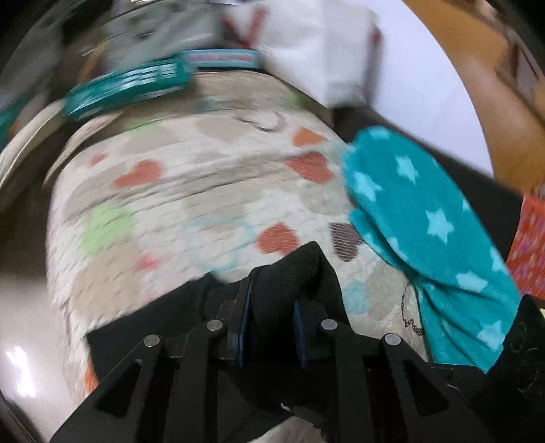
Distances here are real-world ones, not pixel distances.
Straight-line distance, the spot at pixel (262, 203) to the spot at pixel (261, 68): 47.2 cm.
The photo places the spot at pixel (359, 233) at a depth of 34.9 cm.
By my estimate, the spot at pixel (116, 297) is 19.4 cm from the camera.
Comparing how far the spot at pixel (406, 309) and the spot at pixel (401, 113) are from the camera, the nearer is the spot at pixel (406, 309).
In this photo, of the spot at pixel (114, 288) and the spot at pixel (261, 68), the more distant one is the spot at pixel (261, 68).
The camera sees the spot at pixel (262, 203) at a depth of 33.6 cm.
